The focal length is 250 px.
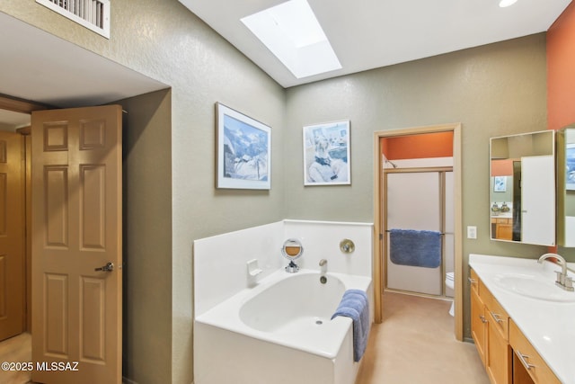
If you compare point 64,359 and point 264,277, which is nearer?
point 64,359

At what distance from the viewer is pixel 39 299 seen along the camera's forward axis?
1854mm

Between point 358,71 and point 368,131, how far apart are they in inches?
26.6

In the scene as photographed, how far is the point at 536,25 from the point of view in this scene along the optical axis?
199 cm

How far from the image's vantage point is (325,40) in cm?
255

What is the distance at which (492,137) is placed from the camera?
7.40ft

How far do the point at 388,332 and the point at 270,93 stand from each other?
9.33ft

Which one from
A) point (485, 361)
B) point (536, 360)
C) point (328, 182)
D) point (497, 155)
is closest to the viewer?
point (536, 360)

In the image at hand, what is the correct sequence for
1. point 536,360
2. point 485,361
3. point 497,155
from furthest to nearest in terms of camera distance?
point 497,155 > point 485,361 > point 536,360

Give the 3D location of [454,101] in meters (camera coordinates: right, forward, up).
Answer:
(1.60, 2.39, 0.87)

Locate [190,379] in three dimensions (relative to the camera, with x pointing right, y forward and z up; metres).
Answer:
(-0.70, 1.79, -1.34)

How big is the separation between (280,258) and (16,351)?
2550 mm

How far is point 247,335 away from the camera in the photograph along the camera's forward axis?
1.58m

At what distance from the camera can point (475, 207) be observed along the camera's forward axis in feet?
7.64

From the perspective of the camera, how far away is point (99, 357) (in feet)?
5.68

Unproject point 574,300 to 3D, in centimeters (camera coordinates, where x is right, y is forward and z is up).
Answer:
(161, 140, -61)

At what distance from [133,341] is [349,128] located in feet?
9.02

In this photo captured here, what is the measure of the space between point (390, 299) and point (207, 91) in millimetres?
3404

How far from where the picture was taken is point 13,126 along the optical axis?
2.55 meters

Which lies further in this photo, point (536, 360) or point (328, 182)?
point (328, 182)

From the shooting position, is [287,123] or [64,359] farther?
[287,123]

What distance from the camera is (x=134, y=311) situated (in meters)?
1.83

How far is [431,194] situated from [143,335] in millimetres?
3718
